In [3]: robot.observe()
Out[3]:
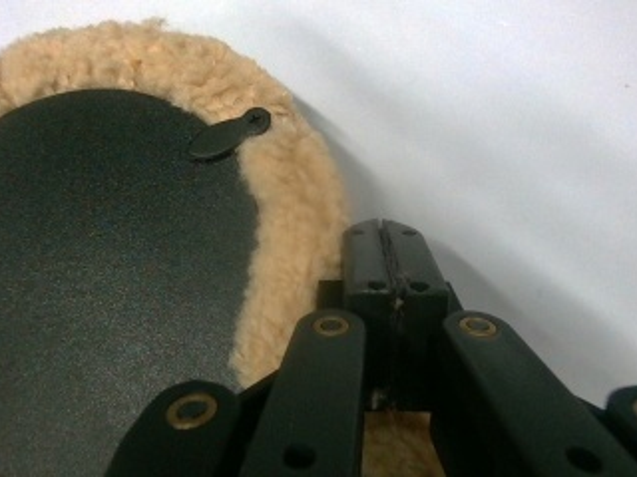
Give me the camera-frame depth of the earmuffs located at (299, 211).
9.8 cm
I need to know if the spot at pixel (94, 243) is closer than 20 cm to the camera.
yes
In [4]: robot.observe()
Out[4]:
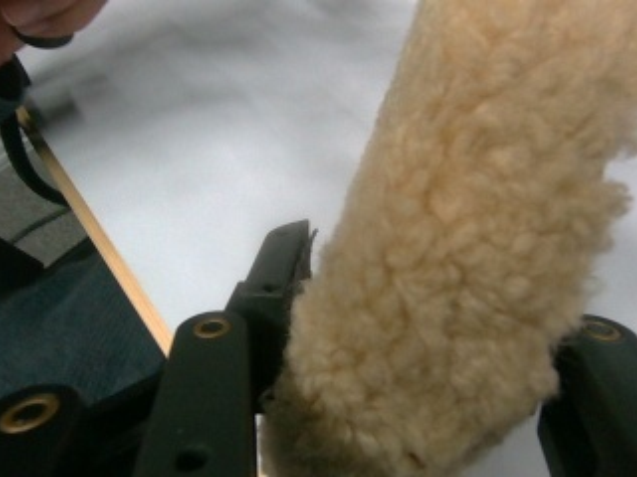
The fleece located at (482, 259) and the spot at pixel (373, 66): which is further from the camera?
the spot at pixel (373, 66)
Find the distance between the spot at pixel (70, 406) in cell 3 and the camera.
9.8 cm
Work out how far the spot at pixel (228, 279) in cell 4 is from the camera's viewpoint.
18.2 cm
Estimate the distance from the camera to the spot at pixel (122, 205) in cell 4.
20.7 cm
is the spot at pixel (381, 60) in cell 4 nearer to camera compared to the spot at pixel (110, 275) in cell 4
yes
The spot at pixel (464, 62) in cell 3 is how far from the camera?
13.4 cm
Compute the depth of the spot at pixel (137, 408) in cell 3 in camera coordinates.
9.0 cm
